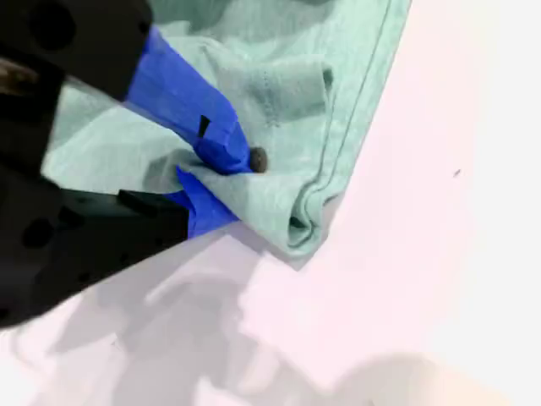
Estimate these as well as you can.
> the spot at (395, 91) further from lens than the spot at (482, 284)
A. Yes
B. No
A.
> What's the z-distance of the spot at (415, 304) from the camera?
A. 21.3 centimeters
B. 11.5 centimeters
B.
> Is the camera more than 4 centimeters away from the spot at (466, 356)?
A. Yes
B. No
A.
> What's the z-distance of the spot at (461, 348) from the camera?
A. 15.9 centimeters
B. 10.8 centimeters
B.
